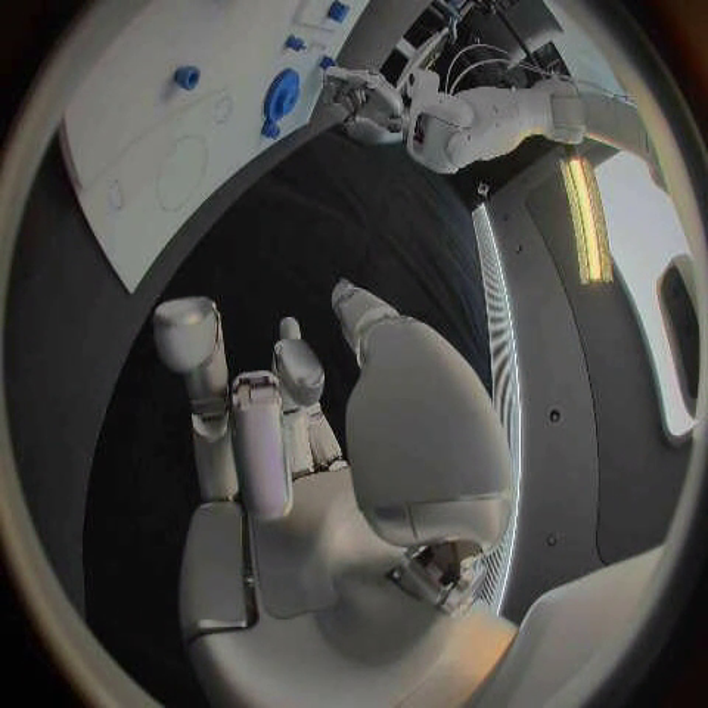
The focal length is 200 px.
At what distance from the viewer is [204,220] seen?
20.8 cm

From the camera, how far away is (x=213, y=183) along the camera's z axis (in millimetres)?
174

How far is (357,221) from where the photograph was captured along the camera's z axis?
2.915 feet

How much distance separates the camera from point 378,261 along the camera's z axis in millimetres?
900

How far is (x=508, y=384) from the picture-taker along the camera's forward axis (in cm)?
115.8

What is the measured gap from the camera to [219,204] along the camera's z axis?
220 mm

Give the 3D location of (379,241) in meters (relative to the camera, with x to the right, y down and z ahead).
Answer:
(0.159, -0.454, 0.940)

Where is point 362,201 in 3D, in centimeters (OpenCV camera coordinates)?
(7.4, -64.8, 94.6)

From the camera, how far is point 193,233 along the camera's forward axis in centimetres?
20.1

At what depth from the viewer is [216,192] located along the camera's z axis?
0.195 meters

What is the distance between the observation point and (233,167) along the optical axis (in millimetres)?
191
